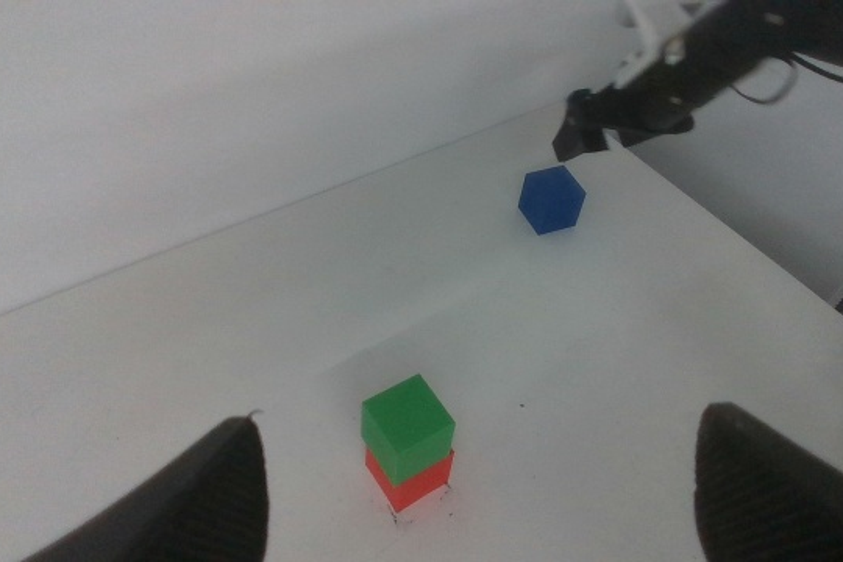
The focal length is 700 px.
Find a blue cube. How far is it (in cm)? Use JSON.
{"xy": [553, 194], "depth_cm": 75.6}
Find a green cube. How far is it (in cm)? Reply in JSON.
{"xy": [406, 422], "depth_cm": 50.0}
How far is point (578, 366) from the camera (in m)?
0.673
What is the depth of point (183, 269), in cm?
71.9
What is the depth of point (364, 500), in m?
0.572
